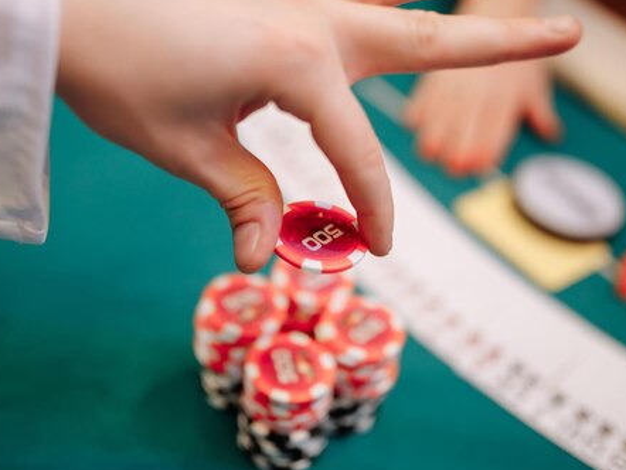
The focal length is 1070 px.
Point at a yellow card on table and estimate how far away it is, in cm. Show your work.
Pixel: (527, 238)
Opposite edges: (459, 197), (588, 275)
Apparent span = sqrt((588 - 459)**2 + (275 - 197)**2) = 151 px
Physical span ~ 7.7 cm
Depth = focal length * physical span / apparent span = 1070 * 7.7 / 151 = 54.6 cm
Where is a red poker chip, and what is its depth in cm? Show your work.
Pixel: (241, 309)
Opposite edges: (196, 313), (288, 305)
Apparent span = sqrt((288 - 196)**2 + (313 - 305)**2) = 92 px
Physical span ~ 3.8 cm
Depth = focal length * physical span / apparent span = 1070 * 3.8 / 92 = 44.2 cm
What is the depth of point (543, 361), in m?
0.494
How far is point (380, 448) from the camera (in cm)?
45.3
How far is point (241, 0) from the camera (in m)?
0.352
